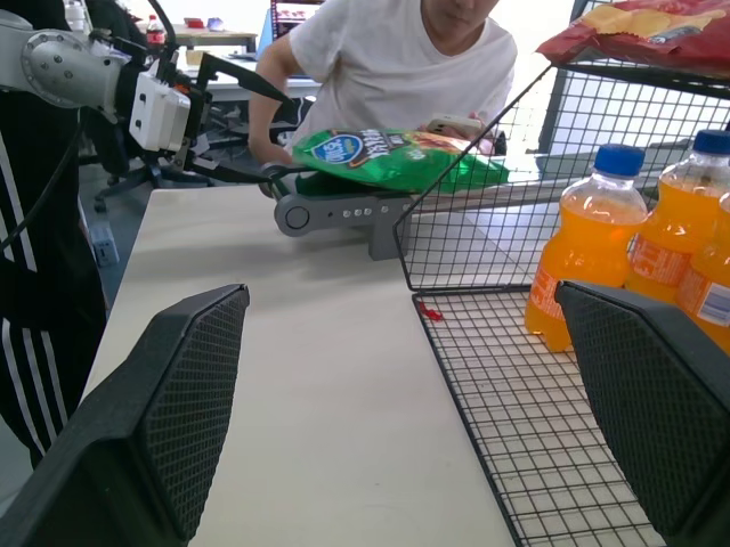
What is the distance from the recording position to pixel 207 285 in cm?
43.0

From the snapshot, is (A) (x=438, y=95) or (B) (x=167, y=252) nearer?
(B) (x=167, y=252)

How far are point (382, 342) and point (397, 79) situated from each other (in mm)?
673

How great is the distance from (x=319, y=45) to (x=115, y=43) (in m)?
0.57

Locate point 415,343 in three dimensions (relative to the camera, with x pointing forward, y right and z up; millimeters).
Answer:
(372, 46, -59)

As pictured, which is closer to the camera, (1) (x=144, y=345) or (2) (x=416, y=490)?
(1) (x=144, y=345)

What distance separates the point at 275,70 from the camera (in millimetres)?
882

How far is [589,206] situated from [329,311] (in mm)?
223

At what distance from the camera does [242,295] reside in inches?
3.90

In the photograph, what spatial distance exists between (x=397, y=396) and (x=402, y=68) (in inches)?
29.11

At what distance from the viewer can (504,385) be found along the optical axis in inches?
13.26

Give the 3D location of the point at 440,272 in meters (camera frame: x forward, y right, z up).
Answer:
(0.474, 0.085, 0.000)

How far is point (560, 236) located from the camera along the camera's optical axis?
1.111 feet

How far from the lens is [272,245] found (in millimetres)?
508

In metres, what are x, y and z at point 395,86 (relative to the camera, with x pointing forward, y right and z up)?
(0.882, 0.069, 0.367)

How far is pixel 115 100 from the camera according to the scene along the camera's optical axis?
0.37 m

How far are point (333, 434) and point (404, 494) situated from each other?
0.06m

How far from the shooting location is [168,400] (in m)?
0.06

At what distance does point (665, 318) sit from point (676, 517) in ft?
0.10

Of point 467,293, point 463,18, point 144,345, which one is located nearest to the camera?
point 144,345

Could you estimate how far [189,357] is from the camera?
0.07m

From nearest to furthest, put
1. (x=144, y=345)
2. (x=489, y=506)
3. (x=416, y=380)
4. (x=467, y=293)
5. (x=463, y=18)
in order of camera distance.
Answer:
(x=144, y=345), (x=489, y=506), (x=416, y=380), (x=467, y=293), (x=463, y=18)

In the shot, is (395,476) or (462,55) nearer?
(395,476)
